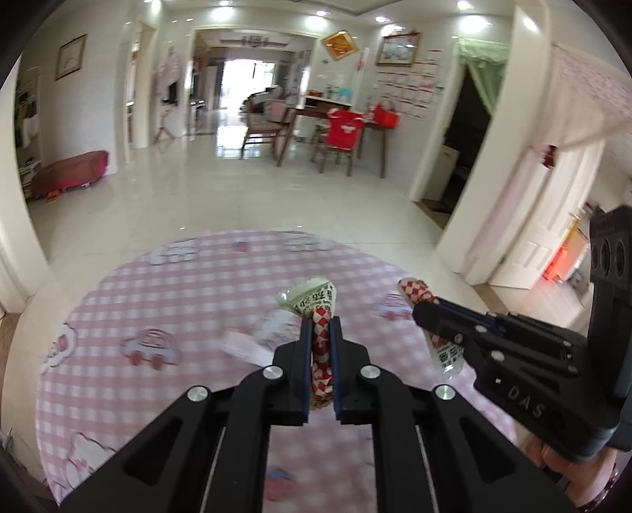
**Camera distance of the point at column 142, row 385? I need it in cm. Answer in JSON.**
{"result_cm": 16.4}

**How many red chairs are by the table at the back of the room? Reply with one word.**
One

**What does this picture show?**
A black gripper holds a red-checked packet above a round gingham-covered surface in a bright, white-tiled home, with another gripper holding a similar packet on the right.

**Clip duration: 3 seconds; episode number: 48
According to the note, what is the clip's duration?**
The clip's duration is 3 seconds.

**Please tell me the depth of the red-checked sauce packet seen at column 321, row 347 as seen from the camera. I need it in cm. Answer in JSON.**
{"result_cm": 11.1}

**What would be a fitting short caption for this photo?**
Black gripper holding a checked packet

